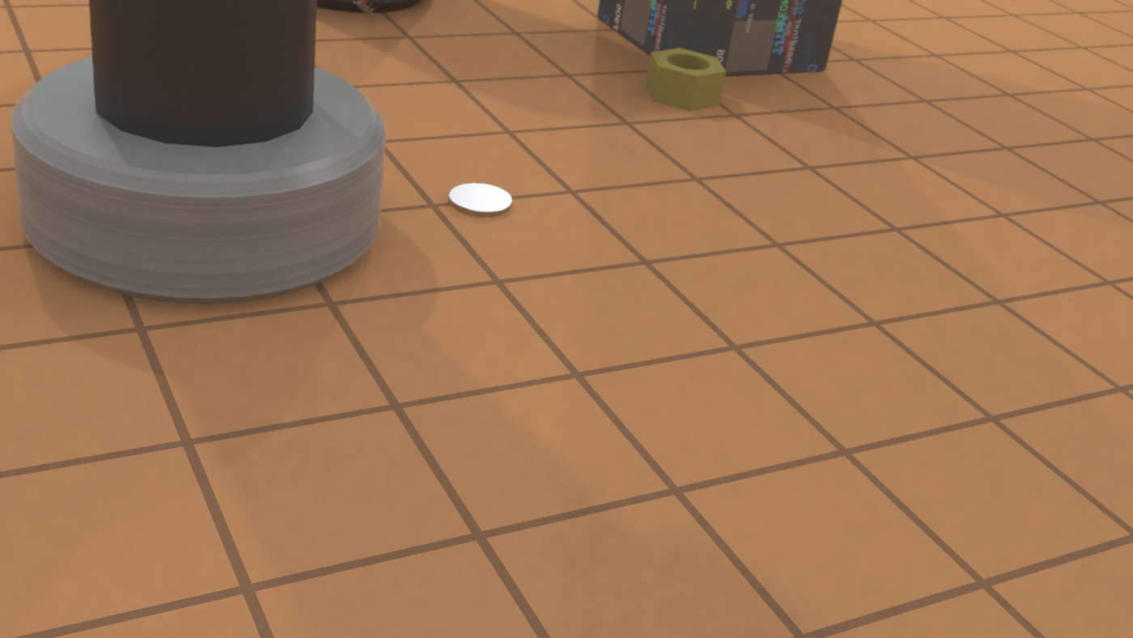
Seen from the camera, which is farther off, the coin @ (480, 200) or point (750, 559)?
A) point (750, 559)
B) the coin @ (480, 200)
B
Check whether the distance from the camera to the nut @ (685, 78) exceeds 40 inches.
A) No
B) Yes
A
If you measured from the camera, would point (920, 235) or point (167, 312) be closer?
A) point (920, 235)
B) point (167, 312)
B
